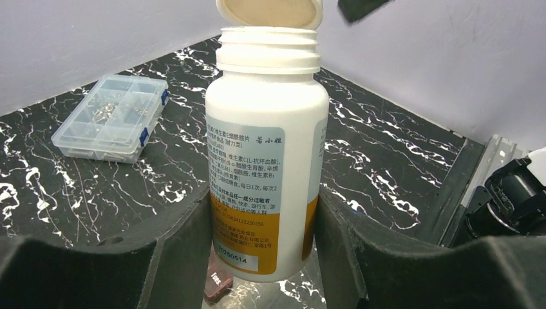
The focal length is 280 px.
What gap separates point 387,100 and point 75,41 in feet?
2.35

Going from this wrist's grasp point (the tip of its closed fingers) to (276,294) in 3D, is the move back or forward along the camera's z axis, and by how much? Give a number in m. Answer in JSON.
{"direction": "forward", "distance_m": 0.215}

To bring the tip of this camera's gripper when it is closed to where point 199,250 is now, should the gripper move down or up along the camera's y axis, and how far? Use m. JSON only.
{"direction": "down", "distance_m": 0.020}

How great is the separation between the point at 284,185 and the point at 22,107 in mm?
677

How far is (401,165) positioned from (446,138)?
0.16 metres

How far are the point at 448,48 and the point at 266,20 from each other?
653mm

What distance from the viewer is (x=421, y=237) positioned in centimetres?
44.3

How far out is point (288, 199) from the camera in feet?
0.35

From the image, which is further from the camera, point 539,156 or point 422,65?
point 422,65

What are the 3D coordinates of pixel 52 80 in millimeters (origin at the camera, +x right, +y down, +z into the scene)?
(-444, -157, 566)

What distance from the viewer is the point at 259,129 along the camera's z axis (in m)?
0.09

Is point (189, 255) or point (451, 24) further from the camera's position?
point (451, 24)

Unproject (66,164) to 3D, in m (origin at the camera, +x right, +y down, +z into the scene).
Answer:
(-0.343, 0.012, 0.468)

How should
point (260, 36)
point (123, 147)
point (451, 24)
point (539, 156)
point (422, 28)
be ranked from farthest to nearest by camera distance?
point (422, 28), point (451, 24), point (123, 147), point (539, 156), point (260, 36)

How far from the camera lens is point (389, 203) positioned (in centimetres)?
48.0

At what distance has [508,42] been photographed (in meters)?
0.52

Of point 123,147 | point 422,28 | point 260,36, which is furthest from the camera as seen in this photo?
point 422,28

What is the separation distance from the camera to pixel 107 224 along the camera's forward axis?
40.5 cm

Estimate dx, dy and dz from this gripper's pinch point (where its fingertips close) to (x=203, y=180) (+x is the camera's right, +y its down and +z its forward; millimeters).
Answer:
(-108, 22, 325)

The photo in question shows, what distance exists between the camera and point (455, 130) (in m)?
0.67

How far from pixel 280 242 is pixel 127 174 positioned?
1.414ft

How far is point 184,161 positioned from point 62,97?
327 mm

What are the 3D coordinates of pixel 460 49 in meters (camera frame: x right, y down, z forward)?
(0.404, -0.225, 0.575)

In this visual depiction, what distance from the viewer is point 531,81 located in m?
0.53

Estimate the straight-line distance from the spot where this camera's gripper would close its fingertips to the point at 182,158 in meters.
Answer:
0.38

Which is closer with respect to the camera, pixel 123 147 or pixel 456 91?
pixel 123 147

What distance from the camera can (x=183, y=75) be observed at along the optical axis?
67.5 centimetres
